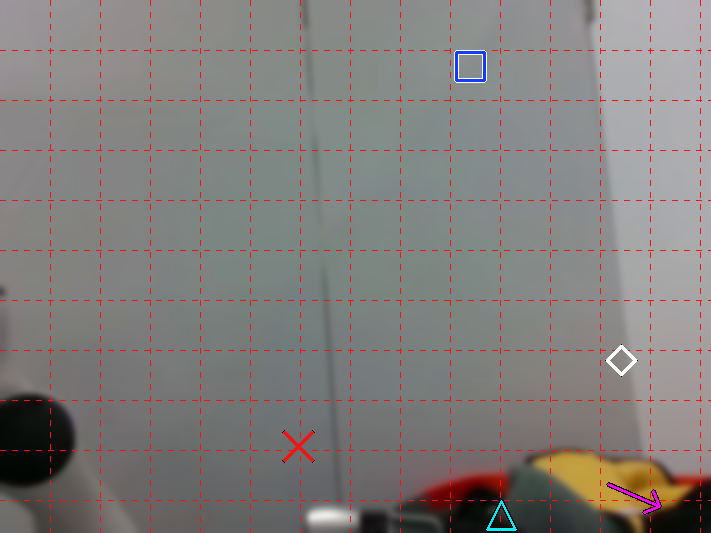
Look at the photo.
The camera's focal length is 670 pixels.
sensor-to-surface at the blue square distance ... 86 cm
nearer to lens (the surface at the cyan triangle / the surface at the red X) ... the surface at the cyan triangle
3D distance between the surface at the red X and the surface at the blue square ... 52 cm
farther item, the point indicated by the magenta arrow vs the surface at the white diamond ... the surface at the white diamond
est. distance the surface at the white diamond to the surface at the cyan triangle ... 33 cm
